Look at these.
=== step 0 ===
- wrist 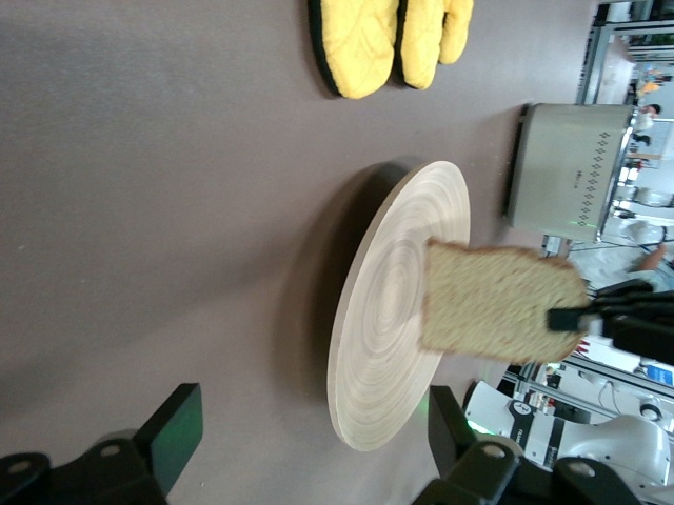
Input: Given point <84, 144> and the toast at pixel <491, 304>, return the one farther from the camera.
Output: toast at pixel <491, 304>
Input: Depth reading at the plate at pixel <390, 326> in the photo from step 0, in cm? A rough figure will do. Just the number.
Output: 45
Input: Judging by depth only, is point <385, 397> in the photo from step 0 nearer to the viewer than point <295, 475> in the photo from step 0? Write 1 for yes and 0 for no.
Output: 0
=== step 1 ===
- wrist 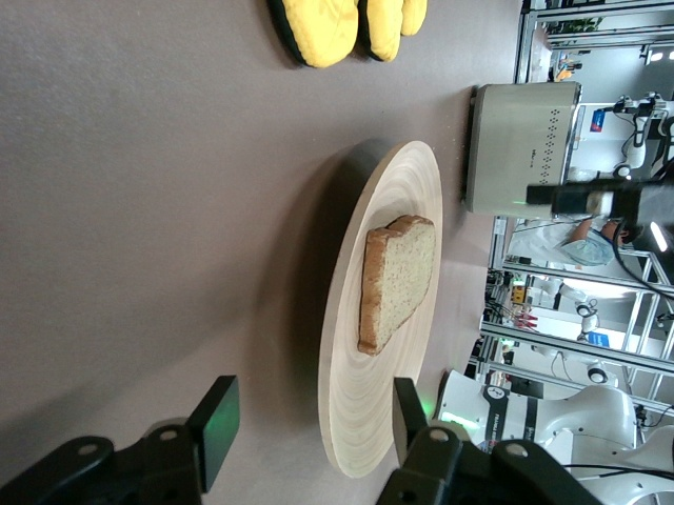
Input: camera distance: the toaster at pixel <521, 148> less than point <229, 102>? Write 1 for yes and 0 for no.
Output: 0
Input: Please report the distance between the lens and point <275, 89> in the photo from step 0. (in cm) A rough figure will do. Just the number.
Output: 25
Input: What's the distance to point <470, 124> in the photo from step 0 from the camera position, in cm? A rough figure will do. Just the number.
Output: 55
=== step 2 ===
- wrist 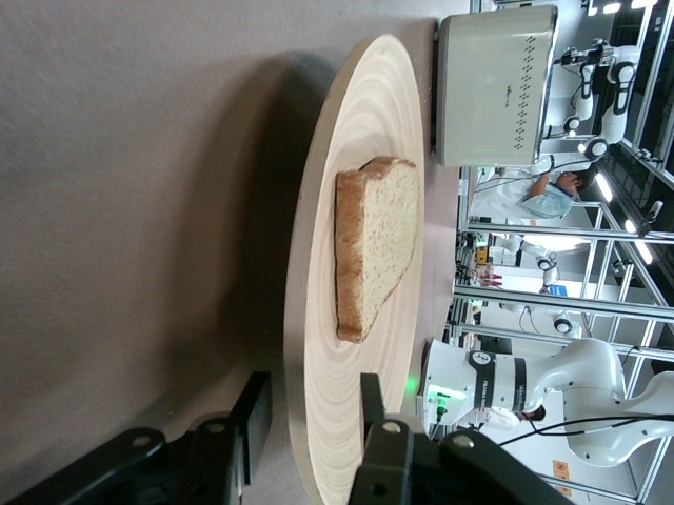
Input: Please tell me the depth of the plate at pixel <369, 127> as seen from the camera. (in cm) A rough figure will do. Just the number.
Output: 27
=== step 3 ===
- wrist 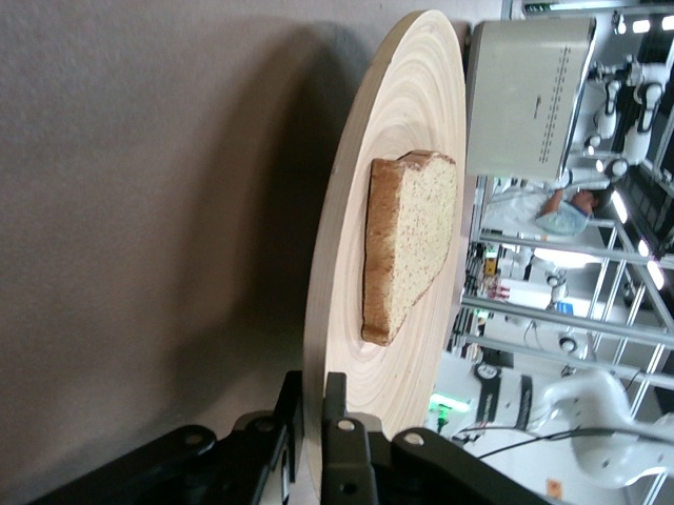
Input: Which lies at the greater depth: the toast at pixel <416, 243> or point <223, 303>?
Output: toast at pixel <416, 243>
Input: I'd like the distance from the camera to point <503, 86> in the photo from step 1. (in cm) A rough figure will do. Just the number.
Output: 74
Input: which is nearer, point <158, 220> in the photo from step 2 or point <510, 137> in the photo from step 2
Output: point <158, 220> in the photo from step 2
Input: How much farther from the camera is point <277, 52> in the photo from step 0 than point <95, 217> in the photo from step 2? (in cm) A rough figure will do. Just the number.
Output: 13
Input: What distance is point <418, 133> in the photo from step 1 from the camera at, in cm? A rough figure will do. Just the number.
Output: 50
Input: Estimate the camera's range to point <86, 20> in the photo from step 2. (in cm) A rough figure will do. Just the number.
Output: 11
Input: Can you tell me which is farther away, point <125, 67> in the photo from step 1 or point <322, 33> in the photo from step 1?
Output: point <322, 33> in the photo from step 1
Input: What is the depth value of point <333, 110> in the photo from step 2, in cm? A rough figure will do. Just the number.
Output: 16
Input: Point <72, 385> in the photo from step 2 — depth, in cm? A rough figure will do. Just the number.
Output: 11
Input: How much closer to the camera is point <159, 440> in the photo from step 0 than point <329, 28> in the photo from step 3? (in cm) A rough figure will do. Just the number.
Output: 8
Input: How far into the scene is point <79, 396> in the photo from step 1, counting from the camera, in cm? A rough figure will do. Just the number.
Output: 15
